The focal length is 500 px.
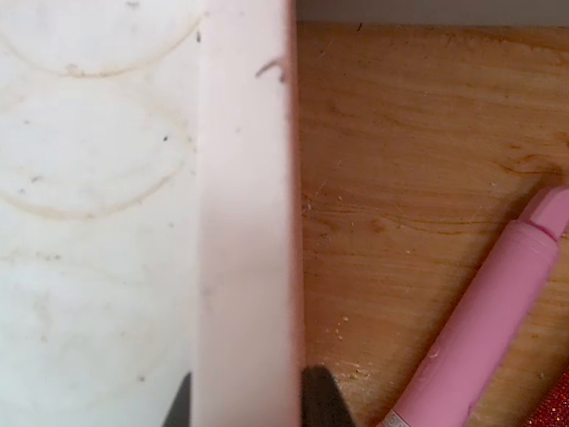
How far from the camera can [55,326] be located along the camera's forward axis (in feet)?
0.345

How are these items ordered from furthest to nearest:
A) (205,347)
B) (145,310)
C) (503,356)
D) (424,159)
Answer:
(424,159), (503,356), (145,310), (205,347)

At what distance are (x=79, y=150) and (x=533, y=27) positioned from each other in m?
0.347

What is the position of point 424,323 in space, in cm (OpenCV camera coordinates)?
(8.9, 6.2, 34.3)

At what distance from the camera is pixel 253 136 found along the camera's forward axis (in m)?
0.071

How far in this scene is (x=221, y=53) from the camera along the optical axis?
7.2cm

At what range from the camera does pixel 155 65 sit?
0.354 feet

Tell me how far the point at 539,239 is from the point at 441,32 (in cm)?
14.5

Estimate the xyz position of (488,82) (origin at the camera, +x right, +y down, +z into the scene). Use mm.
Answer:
(143, -88, 349)

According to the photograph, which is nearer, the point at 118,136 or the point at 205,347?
the point at 205,347

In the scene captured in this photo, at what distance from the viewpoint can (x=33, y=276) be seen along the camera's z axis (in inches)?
4.18

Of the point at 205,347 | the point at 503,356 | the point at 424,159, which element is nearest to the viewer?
the point at 205,347

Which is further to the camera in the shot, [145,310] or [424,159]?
[424,159]

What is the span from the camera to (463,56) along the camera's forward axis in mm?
350

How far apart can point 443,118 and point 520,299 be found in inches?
4.58

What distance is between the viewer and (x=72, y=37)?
0.109 meters

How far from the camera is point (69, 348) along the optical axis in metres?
0.105

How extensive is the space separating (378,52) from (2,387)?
12.31 inches

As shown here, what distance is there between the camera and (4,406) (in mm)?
105

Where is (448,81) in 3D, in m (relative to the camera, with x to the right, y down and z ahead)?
(0.116, -0.089, 0.350)

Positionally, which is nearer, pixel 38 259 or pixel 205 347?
pixel 205 347

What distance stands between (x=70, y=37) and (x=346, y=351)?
0.277 m

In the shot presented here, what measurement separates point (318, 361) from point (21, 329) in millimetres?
258
